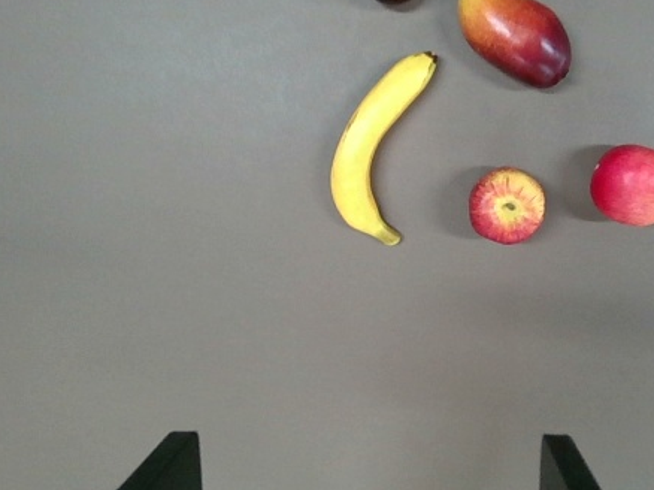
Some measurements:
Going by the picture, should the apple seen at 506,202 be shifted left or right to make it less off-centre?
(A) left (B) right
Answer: A
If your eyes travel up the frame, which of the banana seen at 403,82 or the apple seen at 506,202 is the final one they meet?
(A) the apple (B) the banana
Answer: B
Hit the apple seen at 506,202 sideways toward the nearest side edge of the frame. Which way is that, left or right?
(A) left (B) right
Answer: B
